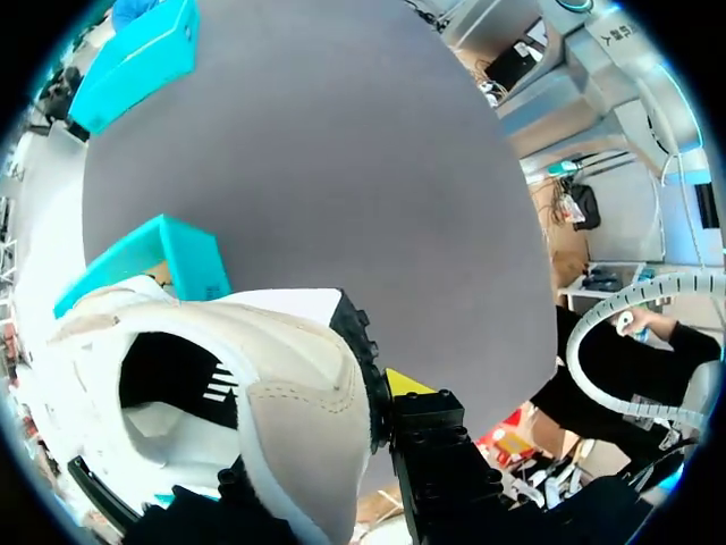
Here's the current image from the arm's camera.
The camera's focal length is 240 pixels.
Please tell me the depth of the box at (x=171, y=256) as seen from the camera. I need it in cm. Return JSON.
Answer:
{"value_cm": 17.0}
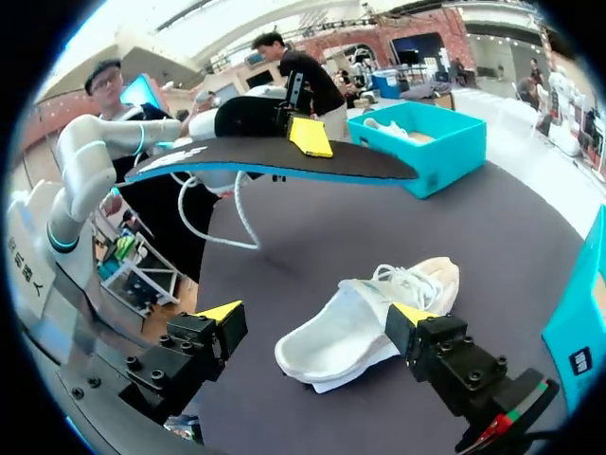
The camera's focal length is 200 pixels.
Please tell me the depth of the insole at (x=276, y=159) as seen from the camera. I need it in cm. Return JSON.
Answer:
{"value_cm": 11.9}
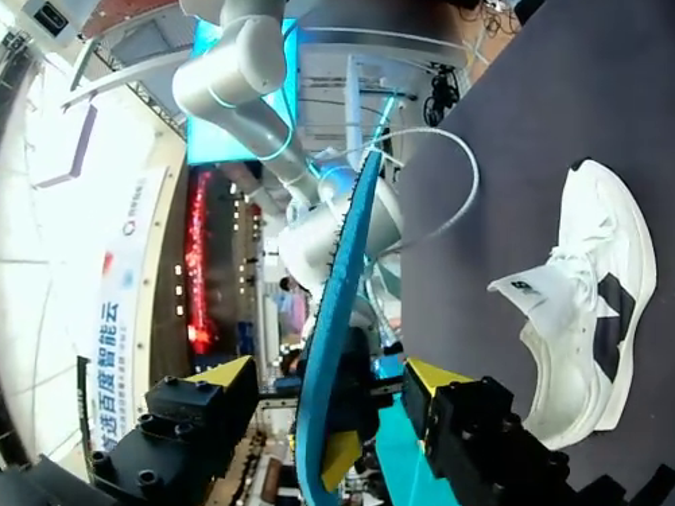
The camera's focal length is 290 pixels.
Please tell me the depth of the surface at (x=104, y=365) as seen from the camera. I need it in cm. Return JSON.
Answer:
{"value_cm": 407.1}
